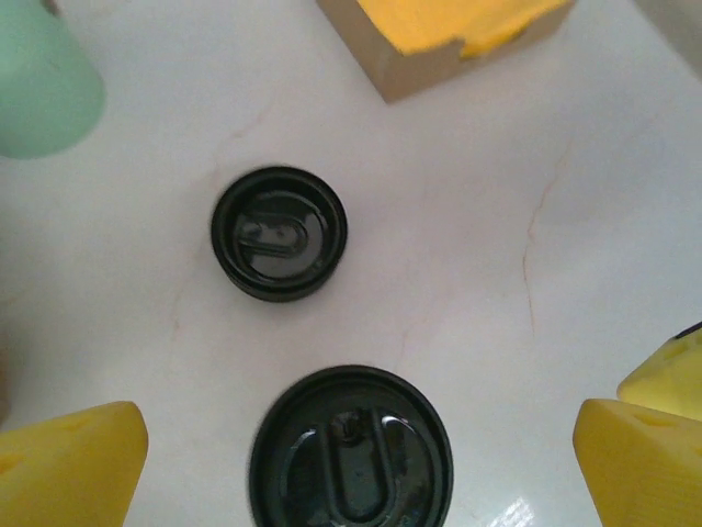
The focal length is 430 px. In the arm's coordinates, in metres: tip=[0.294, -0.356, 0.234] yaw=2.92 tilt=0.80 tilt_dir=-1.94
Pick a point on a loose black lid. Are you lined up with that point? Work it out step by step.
Loose black lid: at (280, 233)
Going straight down, the gripper lands at: (326, 421)
Error right in the image ≈ -0.027 m
Error up in the image ≈ 0.123 m
Image right, in the arm's axes = (cos(yaw), sin(yaw)) = (cos(2.92), sin(2.92)) = (-0.976, 0.220)
Image up, in the arm's axes = (-sin(yaw), cos(yaw)) = (-0.220, -0.976)
Move = error right × image right + error up × image up = -0.027 × (-0.976, 0.220) + 0.123 × (-0.220, -0.976) = (-0.001, -0.126) m
Target = tip + move = (0.294, -0.356) + (-0.001, -0.126) = (0.293, -0.482) m
Length of the move = √((-0.001)² + (-0.126)²) = 0.126 m
Lined up (within 0.02 m)? 0.126 ≥ 0.02, so no
